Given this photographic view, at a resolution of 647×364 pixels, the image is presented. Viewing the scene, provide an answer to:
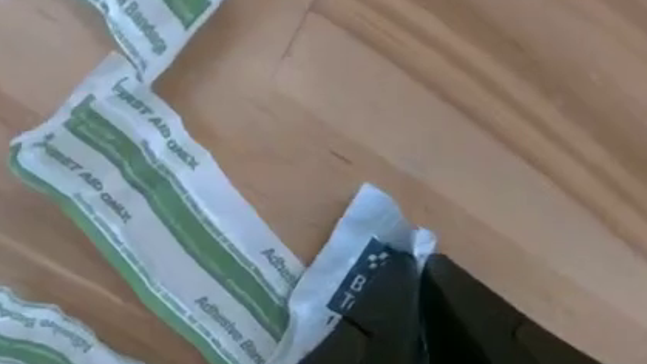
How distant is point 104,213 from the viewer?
0.386 feet

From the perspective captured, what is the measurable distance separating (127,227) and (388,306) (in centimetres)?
6.7

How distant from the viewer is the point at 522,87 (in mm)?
93

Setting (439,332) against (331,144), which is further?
(331,144)

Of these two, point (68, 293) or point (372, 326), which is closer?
point (372, 326)

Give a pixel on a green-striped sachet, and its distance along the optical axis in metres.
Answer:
(152, 202), 0.114 metres

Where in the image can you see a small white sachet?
(366, 267)

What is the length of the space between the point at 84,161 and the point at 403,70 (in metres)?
0.073

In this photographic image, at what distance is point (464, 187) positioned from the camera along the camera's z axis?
10.1 centimetres

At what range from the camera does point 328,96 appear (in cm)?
10.2

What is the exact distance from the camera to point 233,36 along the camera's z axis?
10.2cm

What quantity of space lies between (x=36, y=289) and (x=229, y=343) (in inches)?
1.96

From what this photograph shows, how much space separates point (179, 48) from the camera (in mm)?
104

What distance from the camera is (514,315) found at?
72mm

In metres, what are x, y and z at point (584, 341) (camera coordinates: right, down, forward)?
(0.057, 0.035, 0.104)

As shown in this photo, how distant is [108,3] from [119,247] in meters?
0.053

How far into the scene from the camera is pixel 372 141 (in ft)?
0.335

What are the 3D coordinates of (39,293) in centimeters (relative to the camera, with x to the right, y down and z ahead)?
(-6.8, 2.7, 12.8)

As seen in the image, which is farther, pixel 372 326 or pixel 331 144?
pixel 331 144
